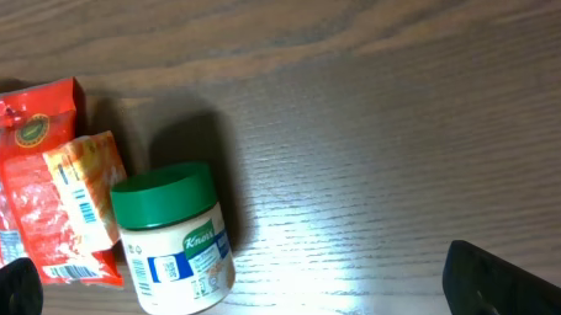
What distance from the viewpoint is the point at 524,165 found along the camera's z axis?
251 millimetres

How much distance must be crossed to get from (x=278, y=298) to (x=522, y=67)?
0.707 ft

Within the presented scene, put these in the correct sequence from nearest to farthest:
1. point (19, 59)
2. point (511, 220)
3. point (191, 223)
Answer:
point (191, 223), point (511, 220), point (19, 59)

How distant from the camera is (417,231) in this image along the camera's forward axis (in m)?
0.271

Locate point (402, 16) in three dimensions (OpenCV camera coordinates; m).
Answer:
(0.071, -0.083, 0.240)

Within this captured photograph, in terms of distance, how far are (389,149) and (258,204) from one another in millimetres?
95

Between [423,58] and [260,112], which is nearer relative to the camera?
[423,58]

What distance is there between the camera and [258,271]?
297mm

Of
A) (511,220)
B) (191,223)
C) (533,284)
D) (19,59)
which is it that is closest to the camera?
(533,284)

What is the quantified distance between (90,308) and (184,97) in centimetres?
20.6

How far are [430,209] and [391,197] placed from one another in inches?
0.97

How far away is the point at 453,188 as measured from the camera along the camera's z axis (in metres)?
0.261

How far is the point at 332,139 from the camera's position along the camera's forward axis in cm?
26.4

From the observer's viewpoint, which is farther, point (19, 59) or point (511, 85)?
point (19, 59)

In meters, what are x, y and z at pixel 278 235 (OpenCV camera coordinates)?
(-0.003, 0.055, 0.287)

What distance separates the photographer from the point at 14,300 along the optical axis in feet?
0.263

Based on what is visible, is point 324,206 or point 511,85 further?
point 324,206

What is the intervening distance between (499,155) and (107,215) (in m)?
0.245

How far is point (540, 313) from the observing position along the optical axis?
2.86 inches

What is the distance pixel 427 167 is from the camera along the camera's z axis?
0.853ft

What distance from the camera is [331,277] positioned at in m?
0.289

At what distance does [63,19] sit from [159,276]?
7.75 inches

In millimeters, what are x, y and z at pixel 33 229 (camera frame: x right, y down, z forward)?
(-180, 53, 275)
